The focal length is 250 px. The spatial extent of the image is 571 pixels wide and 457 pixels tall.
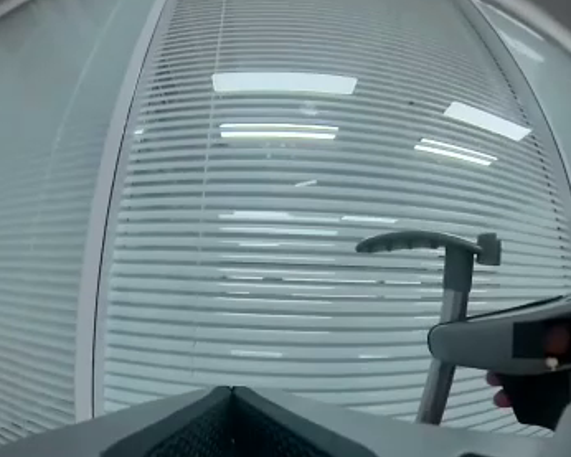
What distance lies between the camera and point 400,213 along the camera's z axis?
38.4 cm

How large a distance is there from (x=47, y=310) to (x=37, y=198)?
8.00 inches

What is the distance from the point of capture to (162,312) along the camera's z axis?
292mm

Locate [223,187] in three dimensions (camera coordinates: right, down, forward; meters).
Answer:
(-0.089, -0.062, 0.359)

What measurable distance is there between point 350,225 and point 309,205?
6.6cm

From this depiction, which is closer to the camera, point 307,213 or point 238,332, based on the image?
point 238,332

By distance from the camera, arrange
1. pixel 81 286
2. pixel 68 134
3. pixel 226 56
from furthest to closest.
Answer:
1. pixel 226 56
2. pixel 68 134
3. pixel 81 286

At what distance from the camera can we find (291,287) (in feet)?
1.074

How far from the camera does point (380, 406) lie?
0.961ft

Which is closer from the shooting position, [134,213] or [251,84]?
[134,213]

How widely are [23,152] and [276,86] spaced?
0.511 m

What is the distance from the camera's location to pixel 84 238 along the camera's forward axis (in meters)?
0.301

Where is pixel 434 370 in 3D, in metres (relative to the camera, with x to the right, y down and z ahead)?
(0.107, 0.093, 0.148)

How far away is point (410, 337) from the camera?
33.0 cm

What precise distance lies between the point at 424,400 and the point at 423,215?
1.003 ft

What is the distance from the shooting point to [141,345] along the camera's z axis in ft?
0.896

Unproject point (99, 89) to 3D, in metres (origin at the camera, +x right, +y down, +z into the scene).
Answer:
(-0.353, -0.295, 0.390)

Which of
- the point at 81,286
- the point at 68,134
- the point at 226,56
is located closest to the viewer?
the point at 81,286

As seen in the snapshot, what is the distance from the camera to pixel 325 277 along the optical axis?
0.338m

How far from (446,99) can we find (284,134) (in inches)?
14.54

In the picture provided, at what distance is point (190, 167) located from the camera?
362 millimetres

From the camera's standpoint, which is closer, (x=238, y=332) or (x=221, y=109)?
(x=238, y=332)

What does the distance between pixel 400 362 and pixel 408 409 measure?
76 mm
